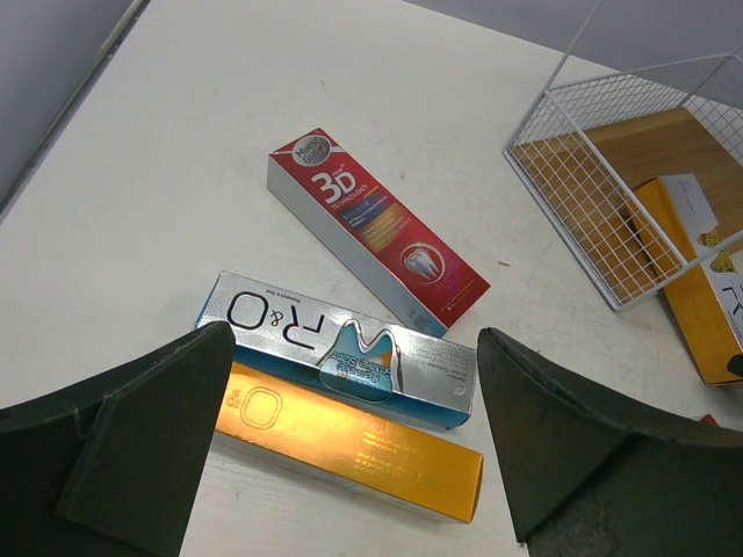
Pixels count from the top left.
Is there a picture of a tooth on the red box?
Yes, the red box has a tooth printed on it.
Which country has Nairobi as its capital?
Kenya
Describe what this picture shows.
A gripper's two dark fingers reach toward several long, narrow boxes on a white surface, with a white wire basket off to the right.
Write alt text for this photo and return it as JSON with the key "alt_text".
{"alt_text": "Long product boxes in red, silver-blue and gold on a white table, with dark gripper fingers in front and a wire basket nearby"}
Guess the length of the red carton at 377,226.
The estimate for the length of the red carton at 377,226 is 19 cm.
